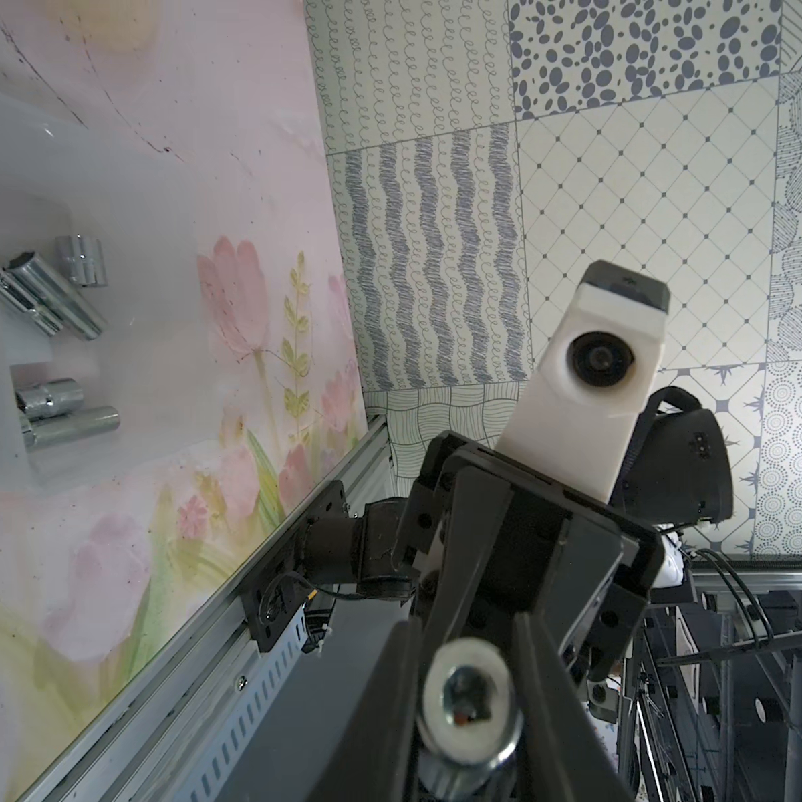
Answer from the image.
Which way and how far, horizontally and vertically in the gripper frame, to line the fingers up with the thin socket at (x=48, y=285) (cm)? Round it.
left: 22 centimetres, then up: 3 centimetres
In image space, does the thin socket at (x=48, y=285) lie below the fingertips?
no
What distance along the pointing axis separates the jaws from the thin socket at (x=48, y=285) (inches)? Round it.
7 inches
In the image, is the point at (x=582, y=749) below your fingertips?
yes
